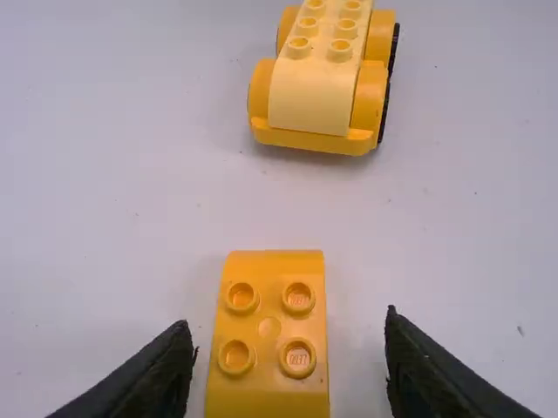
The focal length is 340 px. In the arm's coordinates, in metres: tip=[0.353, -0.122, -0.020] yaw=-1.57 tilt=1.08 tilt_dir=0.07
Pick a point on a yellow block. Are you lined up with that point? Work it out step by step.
Yellow block: at (268, 366)
Where the gripper would land if it went straight down: (288, 335)
Gap right in the picture: about -0.005 m
Gap up in the picture: about -0.009 m
Picture right, in the arm's axes = (cos(yaw), sin(yaw)) = (cos(-1.57), sin(-1.57)) = (0.001, -1.000)
Picture up, in the arm's axes = (-sin(yaw), cos(yaw)) = (1.000, 0.001)
Move = gap right * picture right + gap up * picture up = -0.005 * (0.001, -1.000) + (-0.009) * (1.000, 0.001) = (-0.009, 0.005) m
Goal = tip + move = (0.353, -0.122) + (-0.009, 0.005) = (0.344, -0.117) m
Distance to move = sqrt((-0.009)^2 + 0.005^2) = 0.010 m
Lined up (within 0.02 m)? 0.010 < 0.02, so yes
